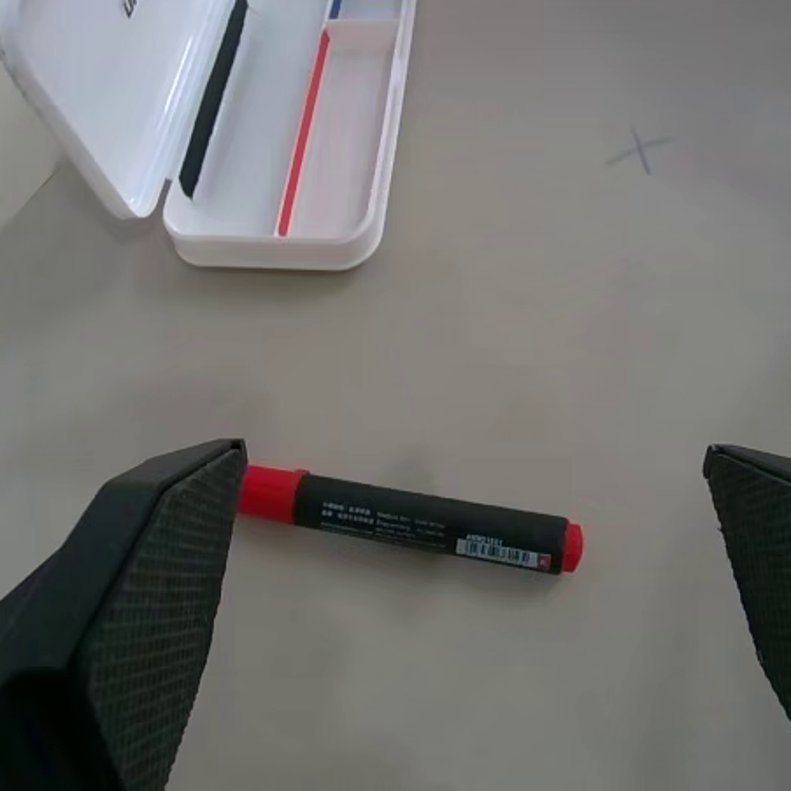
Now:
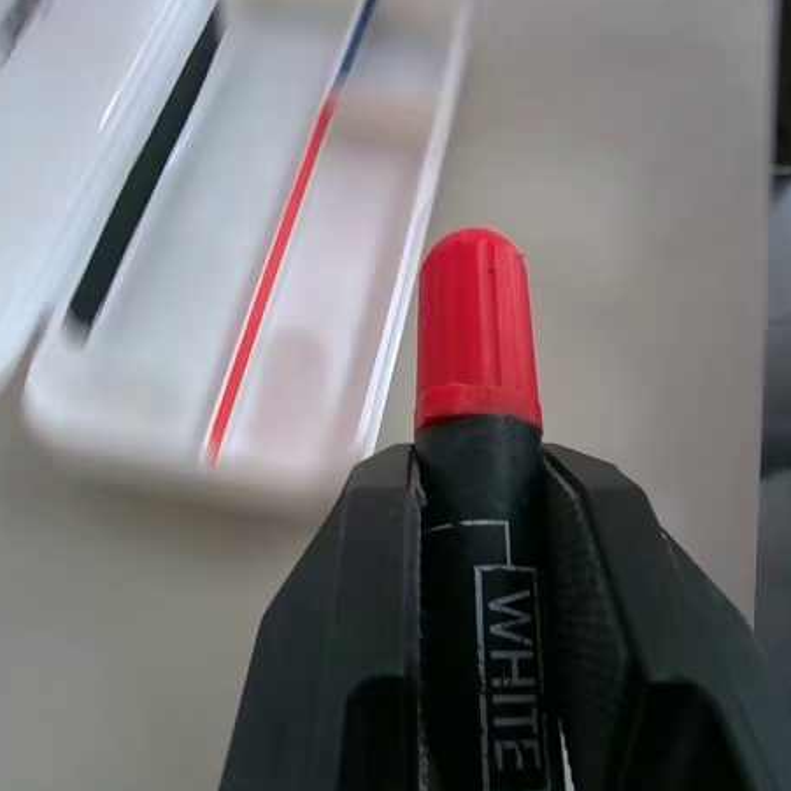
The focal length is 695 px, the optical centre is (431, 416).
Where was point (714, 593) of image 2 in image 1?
on the gripper
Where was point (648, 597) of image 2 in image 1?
on the gripper
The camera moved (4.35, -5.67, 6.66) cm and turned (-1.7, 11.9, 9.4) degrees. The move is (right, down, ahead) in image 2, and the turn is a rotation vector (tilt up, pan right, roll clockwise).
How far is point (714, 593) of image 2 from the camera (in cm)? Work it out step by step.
In image 1: it moves with the camera, so can't triangulate
Estimated depth ~ 6.5 cm
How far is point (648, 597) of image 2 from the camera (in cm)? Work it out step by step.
In image 1: it moves with the camera, so can't triangulate
Estimated depth ~ 6.3 cm
